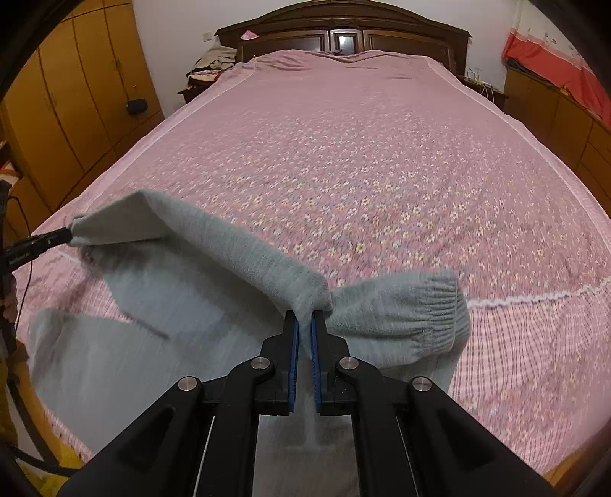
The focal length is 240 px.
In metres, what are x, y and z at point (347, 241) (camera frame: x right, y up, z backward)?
(0.041, 0.011, -0.213)

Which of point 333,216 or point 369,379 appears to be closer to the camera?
point 369,379

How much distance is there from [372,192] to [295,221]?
96 mm

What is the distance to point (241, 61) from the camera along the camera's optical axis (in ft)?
4.631

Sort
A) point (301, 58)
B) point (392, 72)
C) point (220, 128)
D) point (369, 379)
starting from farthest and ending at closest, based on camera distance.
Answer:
point (301, 58)
point (392, 72)
point (220, 128)
point (369, 379)

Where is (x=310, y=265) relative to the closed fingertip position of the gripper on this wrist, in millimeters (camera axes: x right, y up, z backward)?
(5, 26, -72)

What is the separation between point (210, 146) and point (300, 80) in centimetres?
62.7

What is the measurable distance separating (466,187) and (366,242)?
0.175 metres

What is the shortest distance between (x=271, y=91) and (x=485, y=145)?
0.680m

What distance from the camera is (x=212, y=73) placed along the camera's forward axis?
1325 mm

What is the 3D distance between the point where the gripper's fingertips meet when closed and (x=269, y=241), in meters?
0.113

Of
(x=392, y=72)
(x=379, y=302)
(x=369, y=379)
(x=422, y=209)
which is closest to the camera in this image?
(x=369, y=379)

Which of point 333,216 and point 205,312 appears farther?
point 333,216

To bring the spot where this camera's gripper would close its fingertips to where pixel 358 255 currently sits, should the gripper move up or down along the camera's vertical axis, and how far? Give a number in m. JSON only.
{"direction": "up", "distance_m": 0.034}

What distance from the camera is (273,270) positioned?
0.408 feet

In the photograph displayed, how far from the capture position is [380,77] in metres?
0.706

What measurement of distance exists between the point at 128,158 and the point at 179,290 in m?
0.611

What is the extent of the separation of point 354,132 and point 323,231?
240 mm

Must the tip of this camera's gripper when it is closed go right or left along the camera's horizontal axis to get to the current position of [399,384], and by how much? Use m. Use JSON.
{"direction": "right", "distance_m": 0.031}

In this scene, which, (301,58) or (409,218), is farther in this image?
(301,58)

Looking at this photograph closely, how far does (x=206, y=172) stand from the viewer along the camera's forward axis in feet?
1.078

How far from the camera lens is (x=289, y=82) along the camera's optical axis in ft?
2.433

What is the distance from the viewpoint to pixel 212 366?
15.0 cm

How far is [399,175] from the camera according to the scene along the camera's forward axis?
0.270 metres

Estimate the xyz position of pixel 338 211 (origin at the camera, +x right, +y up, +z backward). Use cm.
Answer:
(3.6, 4.4, -24.0)

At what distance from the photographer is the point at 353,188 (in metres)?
0.261

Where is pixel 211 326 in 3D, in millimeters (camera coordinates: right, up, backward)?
(-75, -59, -170)
